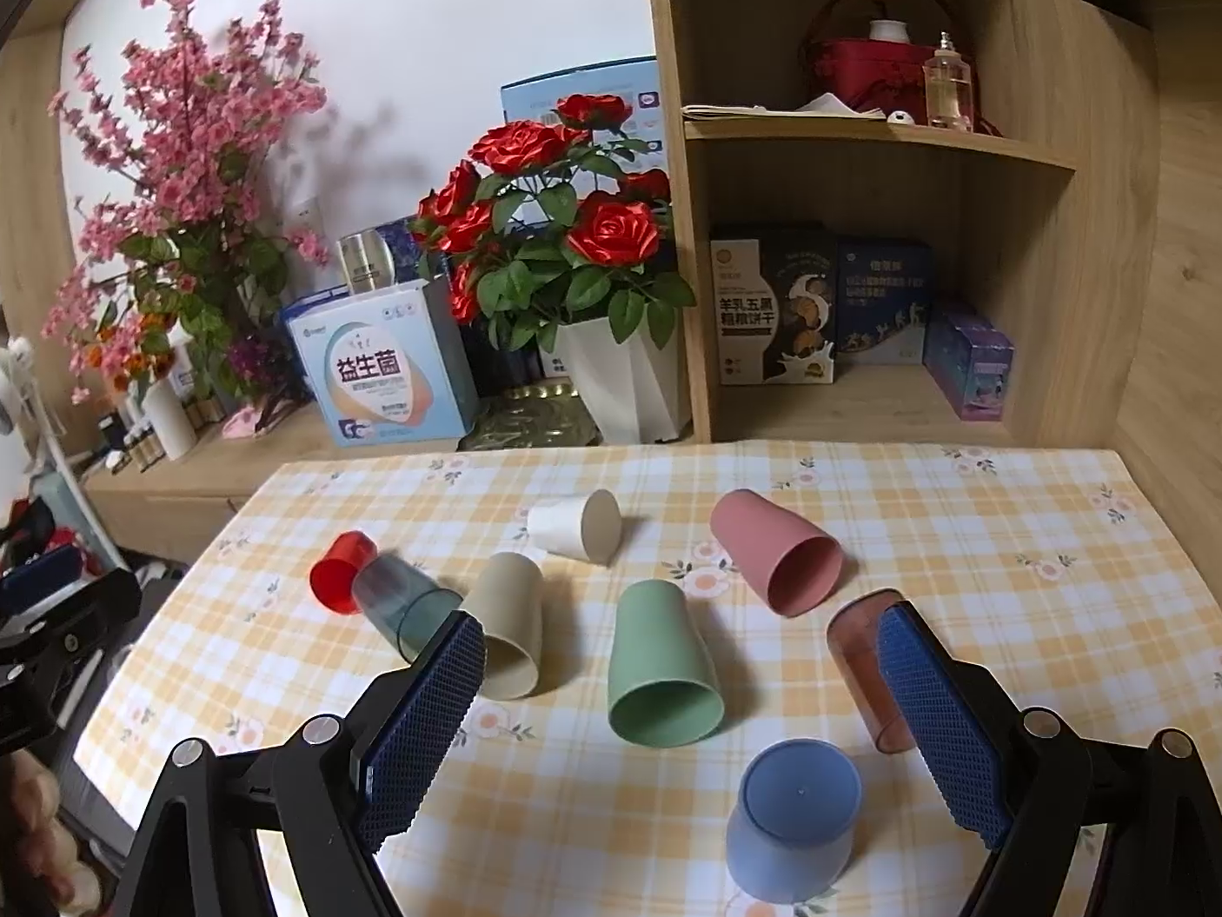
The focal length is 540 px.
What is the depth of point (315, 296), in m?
0.902
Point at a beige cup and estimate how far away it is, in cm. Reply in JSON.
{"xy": [509, 634], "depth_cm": 33.5}
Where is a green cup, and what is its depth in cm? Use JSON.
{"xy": [664, 669], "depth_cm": 29.7}
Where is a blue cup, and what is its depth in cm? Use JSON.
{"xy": [794, 821], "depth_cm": 18.6}
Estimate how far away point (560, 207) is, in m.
0.417
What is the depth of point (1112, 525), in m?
0.430
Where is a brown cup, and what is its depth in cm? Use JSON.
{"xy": [864, 665], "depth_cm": 30.5}
